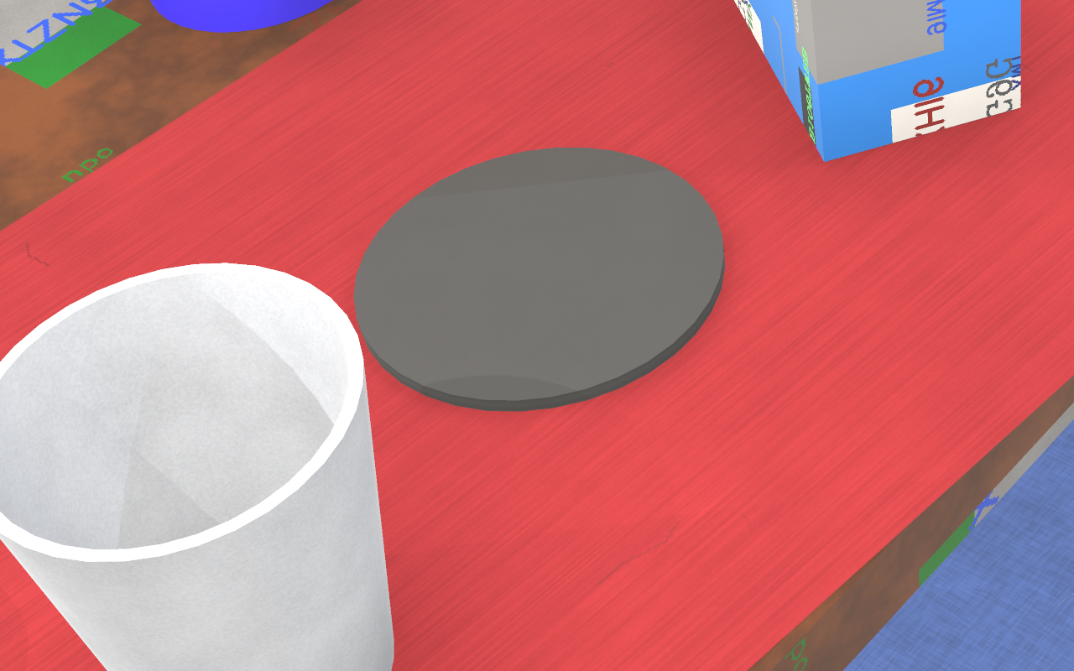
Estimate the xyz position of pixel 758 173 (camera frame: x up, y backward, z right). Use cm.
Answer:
(4.5, -56.4, 6.1)

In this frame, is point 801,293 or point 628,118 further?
point 628,118

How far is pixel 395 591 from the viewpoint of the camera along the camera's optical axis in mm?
476

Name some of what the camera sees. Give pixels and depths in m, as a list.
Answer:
- coaster [539, 279]: 0.541 m

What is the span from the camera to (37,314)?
0.571 m

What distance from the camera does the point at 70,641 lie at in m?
0.482

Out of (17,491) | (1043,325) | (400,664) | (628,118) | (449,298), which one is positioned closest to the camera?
(17,491)

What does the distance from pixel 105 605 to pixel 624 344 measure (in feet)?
0.560

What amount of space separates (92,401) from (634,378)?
140 millimetres

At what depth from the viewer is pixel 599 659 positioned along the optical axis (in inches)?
17.82

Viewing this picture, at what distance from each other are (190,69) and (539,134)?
4.93 inches

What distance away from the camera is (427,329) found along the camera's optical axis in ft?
1.752

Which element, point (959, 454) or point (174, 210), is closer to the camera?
point (959, 454)

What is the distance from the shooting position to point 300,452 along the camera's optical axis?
1.500ft

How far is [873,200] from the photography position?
548mm

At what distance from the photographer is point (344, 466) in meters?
0.397

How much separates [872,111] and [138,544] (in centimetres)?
23.0

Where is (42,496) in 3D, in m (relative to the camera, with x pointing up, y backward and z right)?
(-0.034, -0.431, -0.104)
